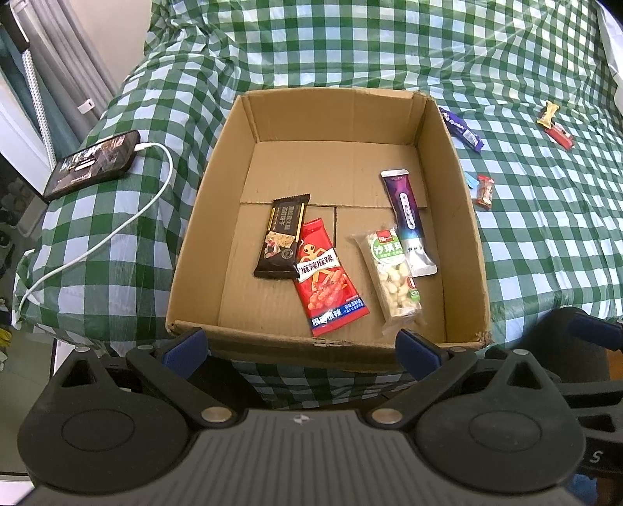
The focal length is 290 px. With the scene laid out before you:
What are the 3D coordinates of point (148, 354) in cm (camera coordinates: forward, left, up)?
(8.5, 5.3, -3.2)

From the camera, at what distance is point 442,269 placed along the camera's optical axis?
0.32 meters

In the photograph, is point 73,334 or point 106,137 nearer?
point 73,334

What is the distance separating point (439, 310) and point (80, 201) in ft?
1.48

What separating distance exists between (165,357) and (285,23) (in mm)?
682

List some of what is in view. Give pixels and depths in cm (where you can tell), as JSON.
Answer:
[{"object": "clear nut pack", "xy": [393, 269]}, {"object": "open cardboard box", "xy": [210, 202], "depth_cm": 31.5}, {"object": "dark bar", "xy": [282, 238], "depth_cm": 34.6}, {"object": "white cable", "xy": [113, 234]}, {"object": "phone", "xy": [94, 164], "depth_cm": 28.7}, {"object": "purple stick pack", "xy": [407, 222], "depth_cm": 34.7}]

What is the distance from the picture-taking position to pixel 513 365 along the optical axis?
0.235ft

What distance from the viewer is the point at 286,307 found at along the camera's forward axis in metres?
0.33

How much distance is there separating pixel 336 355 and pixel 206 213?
20.2 cm

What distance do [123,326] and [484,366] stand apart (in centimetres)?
30.1

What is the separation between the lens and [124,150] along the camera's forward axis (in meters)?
0.29

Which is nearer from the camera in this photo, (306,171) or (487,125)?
(306,171)

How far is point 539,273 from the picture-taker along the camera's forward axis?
0.32 m

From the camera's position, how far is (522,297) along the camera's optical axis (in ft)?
1.02

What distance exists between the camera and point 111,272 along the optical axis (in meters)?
0.26

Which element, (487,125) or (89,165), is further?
(487,125)

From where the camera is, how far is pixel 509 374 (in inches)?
2.61

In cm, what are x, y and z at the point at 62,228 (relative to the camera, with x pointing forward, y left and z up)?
(25.5, 28.8, 3.8)
